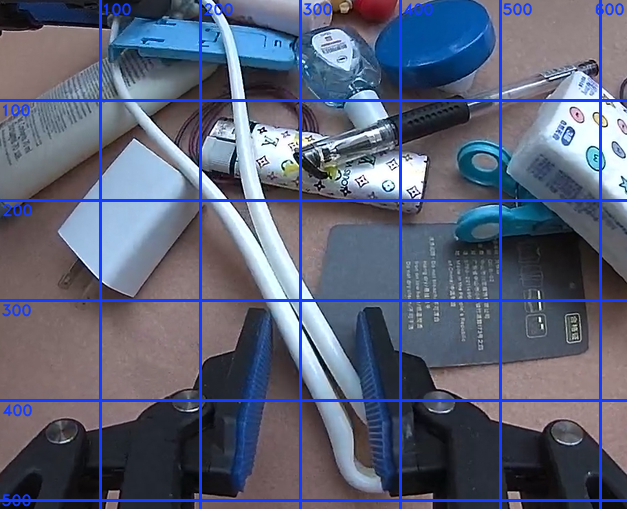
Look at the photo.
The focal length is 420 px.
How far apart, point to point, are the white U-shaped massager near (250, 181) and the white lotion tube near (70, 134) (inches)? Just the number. 3.4
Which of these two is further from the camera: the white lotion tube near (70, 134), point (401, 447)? white lotion tube near (70, 134)
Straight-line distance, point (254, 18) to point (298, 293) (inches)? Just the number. 5.1
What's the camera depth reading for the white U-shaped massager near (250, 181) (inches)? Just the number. 5.3
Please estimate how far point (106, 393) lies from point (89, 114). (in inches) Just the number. 4.4
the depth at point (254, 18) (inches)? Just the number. 6.7
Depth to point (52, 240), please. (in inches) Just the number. 6.4
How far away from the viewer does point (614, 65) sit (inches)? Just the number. 6.1
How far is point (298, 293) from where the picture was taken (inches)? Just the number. 4.8
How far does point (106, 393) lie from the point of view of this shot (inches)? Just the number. 5.5
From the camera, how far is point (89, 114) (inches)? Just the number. 6.0
